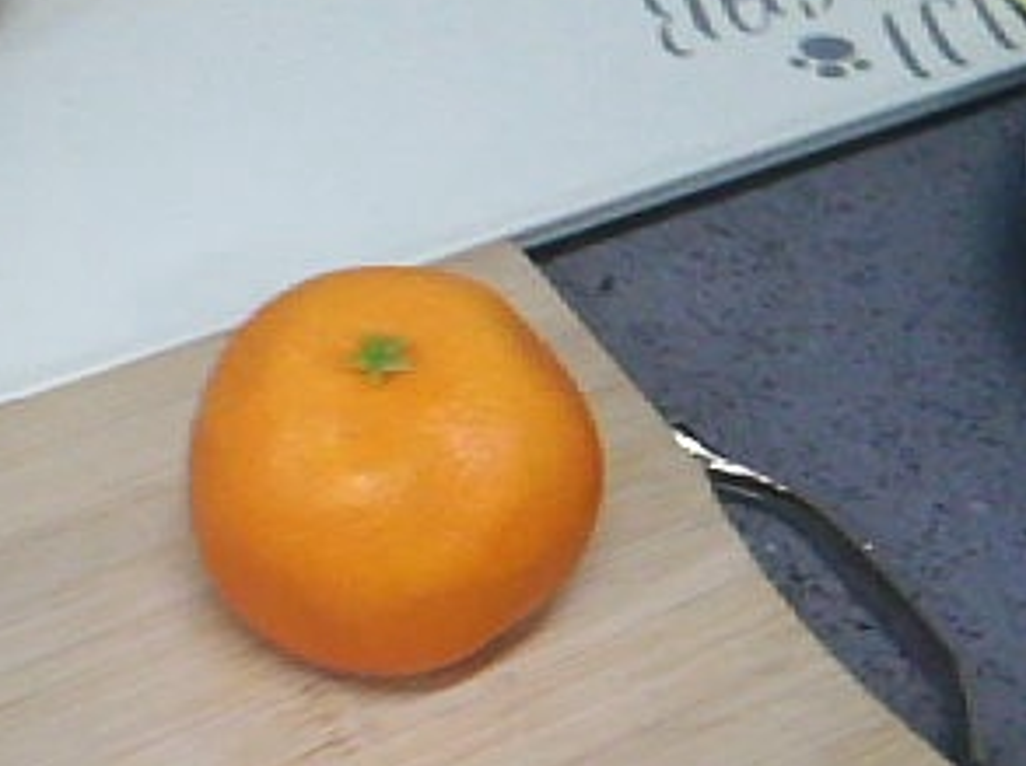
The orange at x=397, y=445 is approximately 71 millimeters in width.
